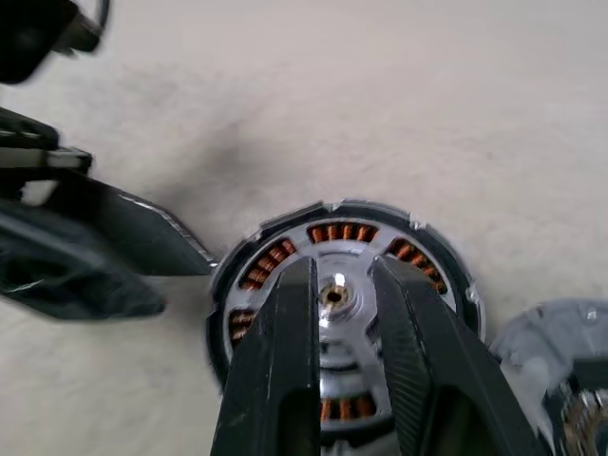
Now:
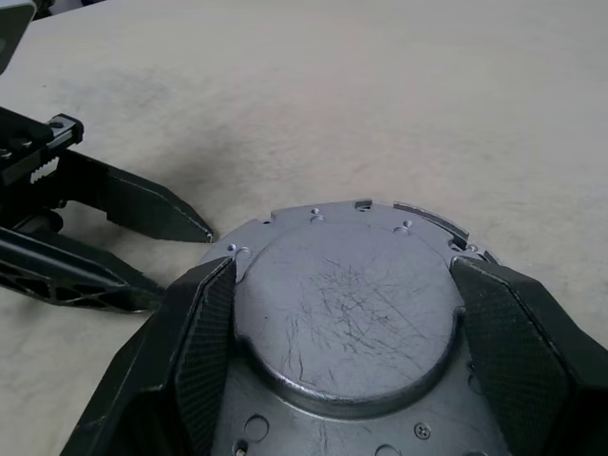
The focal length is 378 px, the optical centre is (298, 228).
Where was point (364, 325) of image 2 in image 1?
hidden
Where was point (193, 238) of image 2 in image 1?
moved
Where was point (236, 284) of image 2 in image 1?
on the gripper
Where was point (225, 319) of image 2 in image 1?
on the gripper
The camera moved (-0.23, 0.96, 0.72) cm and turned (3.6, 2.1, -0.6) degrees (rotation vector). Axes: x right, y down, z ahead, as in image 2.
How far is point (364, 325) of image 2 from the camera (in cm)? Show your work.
In image 1: hidden, so can't triangulate
Depth by eye: about 9.0 cm
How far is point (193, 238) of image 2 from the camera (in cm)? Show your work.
In image 1: it moved, so can't triangulate
Depth by eye: about 13.0 cm
